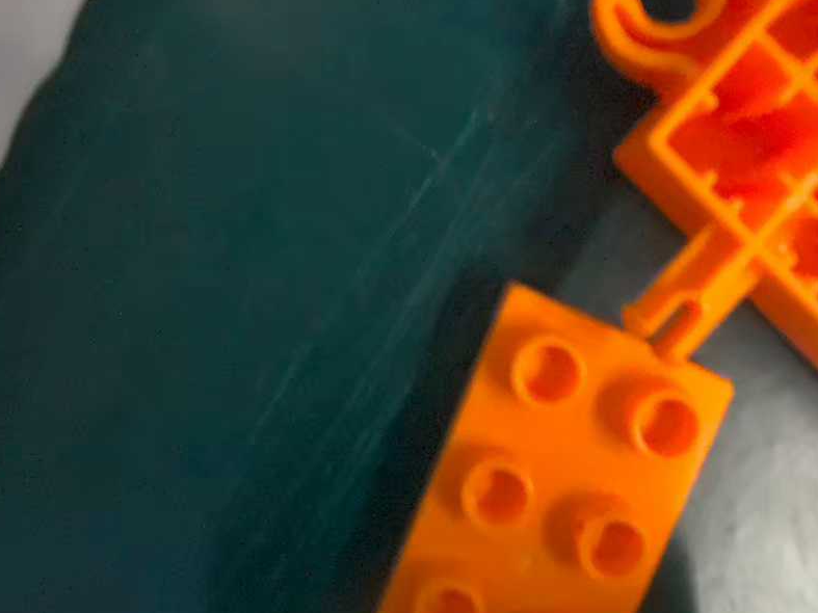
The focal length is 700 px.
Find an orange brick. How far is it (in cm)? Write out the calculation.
Location: (582, 434)
Edge pixels: (419, 509), (638, 605)
Apparent span = sqrt((638 - 419)**2 + (605 - 509)**2) = 239 px
Physical span ~ 3.0 cm
Depth = focal length * physical span / apparent span = 700 * 3.0 / 239 = 8.8 cm
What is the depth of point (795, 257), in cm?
8.4
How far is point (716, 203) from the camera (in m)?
0.077
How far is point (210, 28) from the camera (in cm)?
9.8
